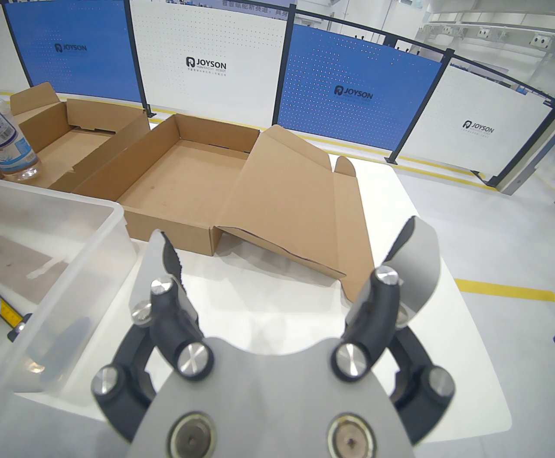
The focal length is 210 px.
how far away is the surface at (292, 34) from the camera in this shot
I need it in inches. Roughly 69.2 in
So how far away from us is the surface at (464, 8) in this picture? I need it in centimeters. Roughly 226.5 cm
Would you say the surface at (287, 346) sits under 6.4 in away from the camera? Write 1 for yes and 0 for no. 0
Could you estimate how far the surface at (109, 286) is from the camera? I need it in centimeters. Roughly 24.0 cm
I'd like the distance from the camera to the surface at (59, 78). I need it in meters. Roughly 2.057 m
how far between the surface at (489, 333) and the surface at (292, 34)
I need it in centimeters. Roughly 263.7 cm
